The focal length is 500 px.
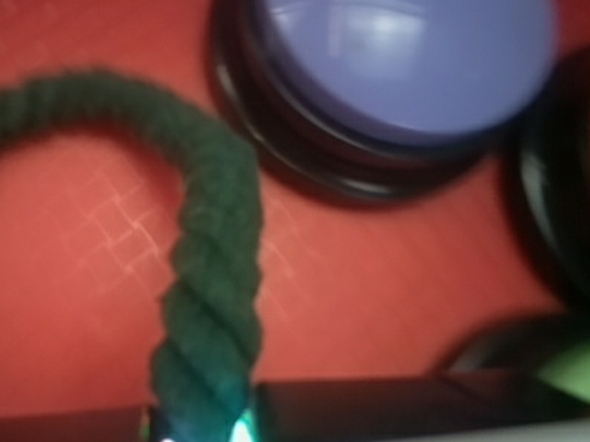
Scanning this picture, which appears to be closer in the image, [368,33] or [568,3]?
[368,33]

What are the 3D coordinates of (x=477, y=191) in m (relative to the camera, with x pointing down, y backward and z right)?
(-0.008, -0.152, 0.053)

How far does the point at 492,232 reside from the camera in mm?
152

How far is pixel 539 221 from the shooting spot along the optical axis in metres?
0.139

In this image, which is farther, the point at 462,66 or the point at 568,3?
the point at 568,3

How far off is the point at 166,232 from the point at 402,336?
0.071 meters

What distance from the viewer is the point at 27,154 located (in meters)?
0.120

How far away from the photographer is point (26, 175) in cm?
11.9

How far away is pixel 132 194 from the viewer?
4.95 inches

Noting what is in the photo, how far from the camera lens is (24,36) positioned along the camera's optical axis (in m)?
0.125

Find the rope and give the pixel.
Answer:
(200,281)

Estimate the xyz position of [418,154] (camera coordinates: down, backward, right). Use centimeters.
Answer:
(-1.5, -12.0, 2.8)

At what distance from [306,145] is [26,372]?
0.292ft

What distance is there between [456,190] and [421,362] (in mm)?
50

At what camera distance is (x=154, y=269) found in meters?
0.124

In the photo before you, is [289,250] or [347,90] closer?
[347,90]

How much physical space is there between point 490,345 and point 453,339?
1.3cm

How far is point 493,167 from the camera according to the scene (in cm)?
15.5
